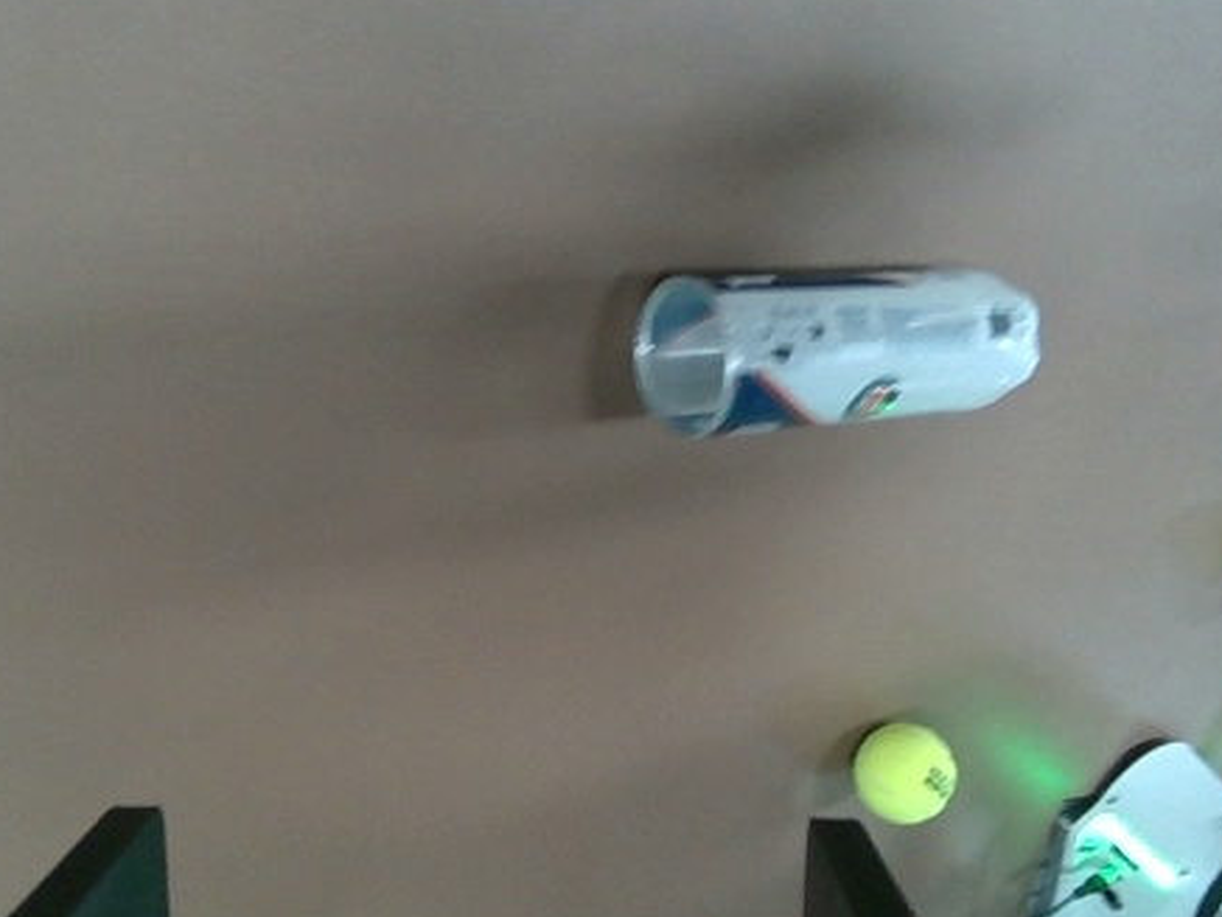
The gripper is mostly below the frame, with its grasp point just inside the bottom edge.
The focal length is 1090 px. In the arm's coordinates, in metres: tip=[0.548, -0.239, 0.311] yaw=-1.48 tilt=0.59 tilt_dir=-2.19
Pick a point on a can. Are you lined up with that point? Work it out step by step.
Can: at (744, 354)
Where the gripper would land: (152, 308)
Gap right in the image: about 0.240 m
Gap up in the image: about -0.045 m
Image right, in the arm's axes = (cos(yaw), sin(yaw)) = (cos(-1.48), sin(-1.48)) = (0.091, -0.996)
Image up, in the arm's axes = (-sin(yaw), cos(yaw)) = (0.996, 0.091)
Move = gap right * image right + gap up * image up = 0.240 * (0.091, -0.996) + (-0.045) * (0.996, 0.091) = (-0.023, -0.243) m
New position = tip + move = (0.548, -0.239) + (-0.023, -0.243) = (0.525, -0.482) m
Distance to move = sqrt((-0.023)^2 + (-0.243)^2) = 0.244 m
Lined up (within 0.02 m)? 0.244 >= 0.02, so no
